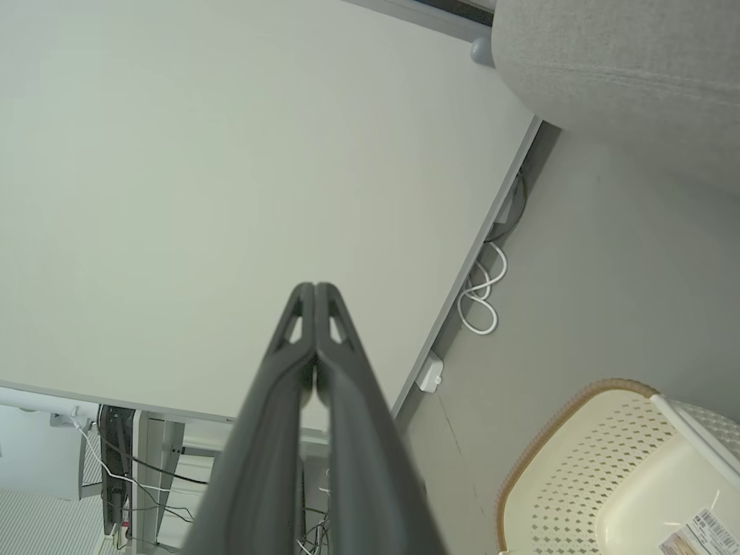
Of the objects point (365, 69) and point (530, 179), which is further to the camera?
point (530, 179)

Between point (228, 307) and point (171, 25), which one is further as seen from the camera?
point (228, 307)

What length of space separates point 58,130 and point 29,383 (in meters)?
0.646

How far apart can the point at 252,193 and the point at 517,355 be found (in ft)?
1.978

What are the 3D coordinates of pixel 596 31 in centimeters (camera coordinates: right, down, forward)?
(13.9, -15.2, 24.2)

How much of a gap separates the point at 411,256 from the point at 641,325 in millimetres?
409

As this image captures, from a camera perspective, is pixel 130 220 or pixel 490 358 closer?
pixel 130 220

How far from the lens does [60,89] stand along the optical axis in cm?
54.6

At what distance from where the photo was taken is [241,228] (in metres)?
0.726

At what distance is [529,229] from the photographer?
0.814 m

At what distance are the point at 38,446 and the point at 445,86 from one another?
1.343 metres

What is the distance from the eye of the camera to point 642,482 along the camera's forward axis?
0.491 metres

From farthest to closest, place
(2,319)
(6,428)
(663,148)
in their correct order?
(6,428)
(2,319)
(663,148)

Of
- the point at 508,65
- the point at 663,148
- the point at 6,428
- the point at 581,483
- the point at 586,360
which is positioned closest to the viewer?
the point at 663,148

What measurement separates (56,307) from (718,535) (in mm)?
1107

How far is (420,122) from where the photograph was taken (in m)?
0.695

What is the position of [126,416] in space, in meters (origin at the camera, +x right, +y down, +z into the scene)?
(-0.675, 0.390, 0.962)

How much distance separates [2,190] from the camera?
596 millimetres

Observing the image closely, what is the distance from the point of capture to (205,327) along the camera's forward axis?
2.700 feet

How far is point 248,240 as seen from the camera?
0.740 metres

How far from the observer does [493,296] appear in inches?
34.71

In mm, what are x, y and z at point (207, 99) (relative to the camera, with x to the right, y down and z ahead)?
(-276, -305, 604)

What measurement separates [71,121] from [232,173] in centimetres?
28.5
